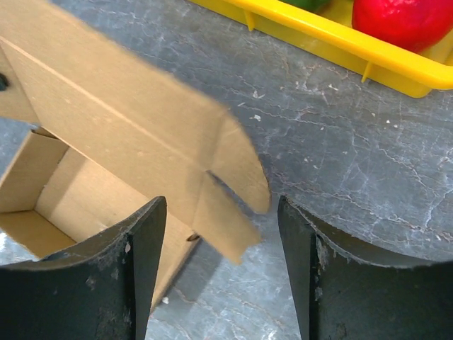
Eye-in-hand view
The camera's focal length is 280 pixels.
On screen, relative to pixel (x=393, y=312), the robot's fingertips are higher.
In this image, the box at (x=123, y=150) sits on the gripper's left.
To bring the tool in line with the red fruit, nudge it right.
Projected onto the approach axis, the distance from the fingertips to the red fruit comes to 122 millimetres.
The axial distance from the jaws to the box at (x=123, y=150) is 56 millimetres.
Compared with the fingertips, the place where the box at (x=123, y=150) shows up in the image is higher.
